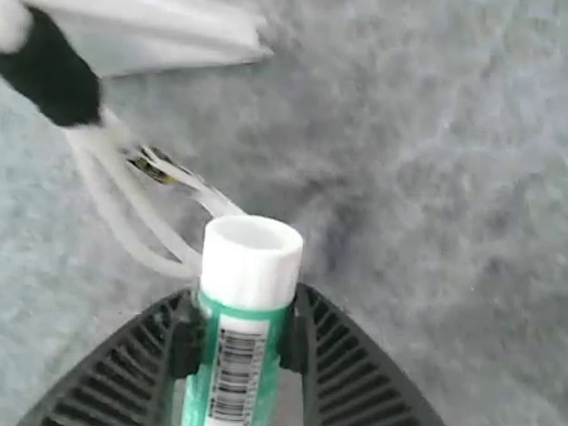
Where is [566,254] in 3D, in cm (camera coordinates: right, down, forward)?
(10.7, 1.6, 21.7)

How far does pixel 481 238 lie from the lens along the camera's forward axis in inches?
9.00

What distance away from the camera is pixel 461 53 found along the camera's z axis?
10.11 inches

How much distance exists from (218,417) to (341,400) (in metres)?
0.040

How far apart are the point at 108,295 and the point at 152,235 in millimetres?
36

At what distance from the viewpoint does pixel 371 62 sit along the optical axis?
0.884ft

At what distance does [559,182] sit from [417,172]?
55mm

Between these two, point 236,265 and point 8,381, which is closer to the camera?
point 236,265

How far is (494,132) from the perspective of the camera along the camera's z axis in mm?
241

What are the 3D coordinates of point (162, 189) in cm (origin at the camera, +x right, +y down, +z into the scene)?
(-6.1, -1.2, 28.2)

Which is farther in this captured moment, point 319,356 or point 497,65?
point 497,65

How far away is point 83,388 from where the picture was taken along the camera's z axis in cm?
9.5

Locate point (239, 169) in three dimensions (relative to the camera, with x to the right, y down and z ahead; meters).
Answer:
(-0.022, -0.021, 0.274)

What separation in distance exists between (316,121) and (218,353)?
167mm

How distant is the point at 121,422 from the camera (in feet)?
0.294

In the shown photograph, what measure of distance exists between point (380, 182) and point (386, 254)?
0.106 feet

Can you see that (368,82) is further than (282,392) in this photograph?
Yes

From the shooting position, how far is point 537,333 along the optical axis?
21.3 cm

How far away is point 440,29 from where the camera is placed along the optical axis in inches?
10.38

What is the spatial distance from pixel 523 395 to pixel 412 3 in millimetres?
180

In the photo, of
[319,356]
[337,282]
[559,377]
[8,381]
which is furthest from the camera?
[8,381]

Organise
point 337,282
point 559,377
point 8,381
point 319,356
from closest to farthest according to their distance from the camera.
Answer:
point 319,356 < point 559,377 < point 337,282 < point 8,381

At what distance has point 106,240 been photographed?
286 mm
